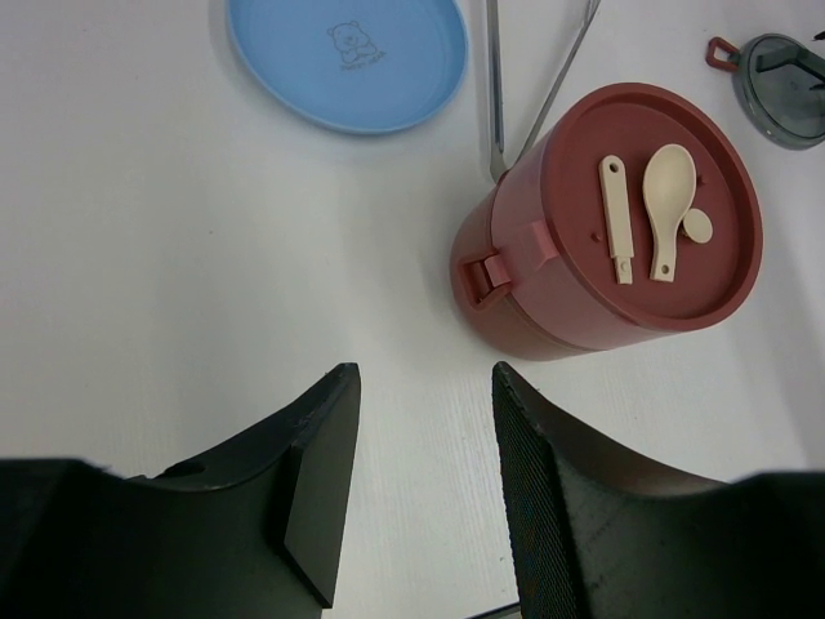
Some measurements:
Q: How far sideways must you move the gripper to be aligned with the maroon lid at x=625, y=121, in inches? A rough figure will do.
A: Right 5 inches
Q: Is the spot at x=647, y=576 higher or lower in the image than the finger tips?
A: Lower
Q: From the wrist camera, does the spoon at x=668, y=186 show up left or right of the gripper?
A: Right
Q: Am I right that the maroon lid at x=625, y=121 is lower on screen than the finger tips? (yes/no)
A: No
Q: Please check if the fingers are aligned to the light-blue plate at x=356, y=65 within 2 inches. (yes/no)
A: No
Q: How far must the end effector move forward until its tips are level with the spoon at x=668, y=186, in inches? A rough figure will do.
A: Around 6 inches
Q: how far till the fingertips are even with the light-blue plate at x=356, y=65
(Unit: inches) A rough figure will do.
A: Around 14 inches
